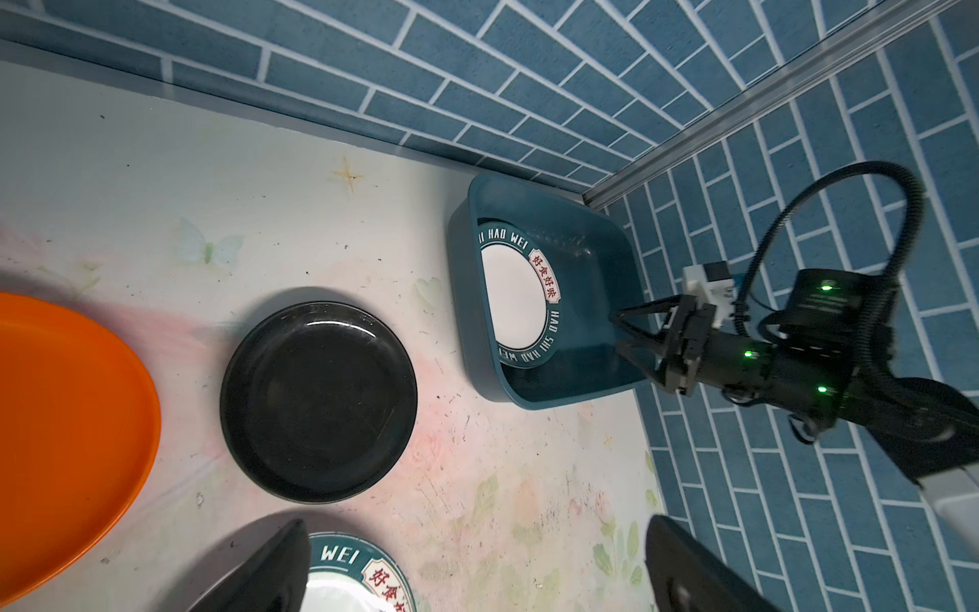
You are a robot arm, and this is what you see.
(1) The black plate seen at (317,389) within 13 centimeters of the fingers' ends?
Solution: No.
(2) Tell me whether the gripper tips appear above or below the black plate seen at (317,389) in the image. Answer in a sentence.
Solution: The gripper tips appear below the black plate seen at (317,389) in the image.
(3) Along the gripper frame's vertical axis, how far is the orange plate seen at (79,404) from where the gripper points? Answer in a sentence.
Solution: For the arm to point straight at the orange plate seen at (79,404), its up/down shift in the end effector's frame is 4.0 centimeters down.
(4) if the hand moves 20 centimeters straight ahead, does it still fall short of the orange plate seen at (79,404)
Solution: No.
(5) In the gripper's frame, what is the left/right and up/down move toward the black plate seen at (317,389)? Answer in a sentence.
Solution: Aligning the claw with the black plate seen at (317,389) in the end effector's frame takes 13.3 centimeters left and 8.3 centimeters down.
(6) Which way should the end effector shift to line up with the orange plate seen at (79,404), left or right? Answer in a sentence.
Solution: From the hand's current position, the orange plate seen at (79,404) is to the left.
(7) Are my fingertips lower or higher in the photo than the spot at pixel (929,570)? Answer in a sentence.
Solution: The fingertips are higher in the photo.
